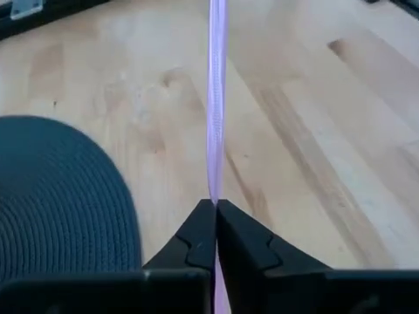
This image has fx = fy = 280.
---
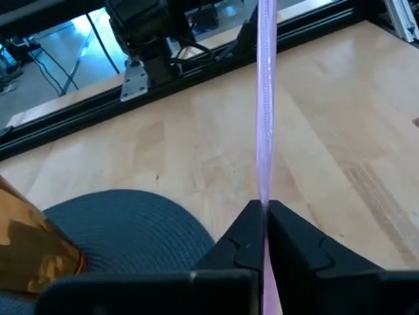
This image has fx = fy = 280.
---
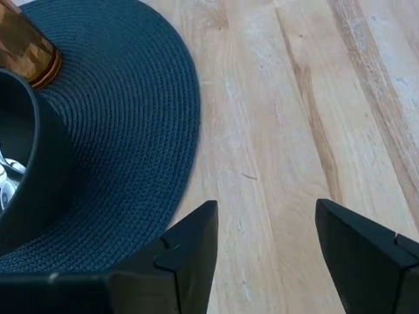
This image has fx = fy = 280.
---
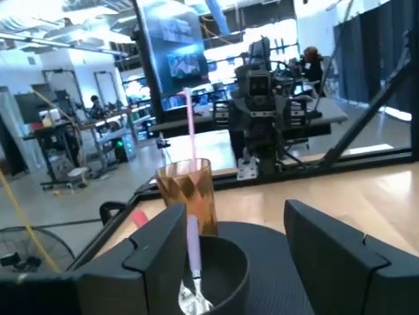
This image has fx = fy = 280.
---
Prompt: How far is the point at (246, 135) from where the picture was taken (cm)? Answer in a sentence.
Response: The scene depth at the point at (246, 135) is 70.2cm.

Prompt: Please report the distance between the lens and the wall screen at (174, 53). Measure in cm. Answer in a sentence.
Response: As far as I can tell, the wall screen at (174, 53) is 127.5cm from the camera.

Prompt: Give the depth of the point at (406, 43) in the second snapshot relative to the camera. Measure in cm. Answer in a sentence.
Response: The point at (406, 43) in the second snapshot has a depth from the camera of 36.6cm.

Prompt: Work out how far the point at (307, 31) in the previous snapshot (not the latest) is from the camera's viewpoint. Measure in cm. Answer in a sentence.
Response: The point at (307, 31) in the previous snapshot (not the latest) sits 24.0cm from the camera.

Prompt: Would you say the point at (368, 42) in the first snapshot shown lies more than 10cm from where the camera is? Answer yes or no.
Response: Yes

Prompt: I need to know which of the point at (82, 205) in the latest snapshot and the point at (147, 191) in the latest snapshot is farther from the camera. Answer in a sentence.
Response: Between the point at (147, 191) in the latest snapshot and the point at (82, 205) in the latest snapshot, the one that lies farther from the camera is the point at (82, 205) in the latest snapshot.

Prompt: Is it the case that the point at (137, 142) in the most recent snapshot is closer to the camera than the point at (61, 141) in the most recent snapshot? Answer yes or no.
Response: No

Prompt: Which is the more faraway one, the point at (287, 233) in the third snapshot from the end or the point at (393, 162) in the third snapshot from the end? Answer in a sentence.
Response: Of the point at (287, 233) in the third snapshot from the end and the point at (393, 162) in the third snapshot from the end, the more distant from the viewpoint is the point at (393, 162) in the third snapshot from the end.

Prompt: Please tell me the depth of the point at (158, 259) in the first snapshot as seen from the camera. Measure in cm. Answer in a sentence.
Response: The distance between the lens and the point at (158, 259) in the first snapshot is 6.2cm.

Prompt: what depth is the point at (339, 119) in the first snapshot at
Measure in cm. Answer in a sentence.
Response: The scene depth at the point at (339, 119) in the first snapshot is 23.9cm.

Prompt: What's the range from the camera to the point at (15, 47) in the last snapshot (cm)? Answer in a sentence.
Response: Along the camera's viewing axis, the point at (15, 47) in the last snapshot is 490.2cm out.

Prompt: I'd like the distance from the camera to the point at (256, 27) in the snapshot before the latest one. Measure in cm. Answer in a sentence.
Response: The point at (256, 27) in the snapshot before the latest one is at a depth of 25.9cm.

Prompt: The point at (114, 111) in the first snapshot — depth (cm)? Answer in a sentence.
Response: Looking through the camera, the point at (114, 111) in the first snapshot is about 28.0cm away.

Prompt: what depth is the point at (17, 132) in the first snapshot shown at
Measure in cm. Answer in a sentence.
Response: The range from the camera to the point at (17, 132) in the first snapshot shown is 27.8cm.

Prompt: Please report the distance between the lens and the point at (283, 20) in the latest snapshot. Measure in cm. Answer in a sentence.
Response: The point at (283, 20) in the latest snapshot lies at roughly 449.3cm from the camera.

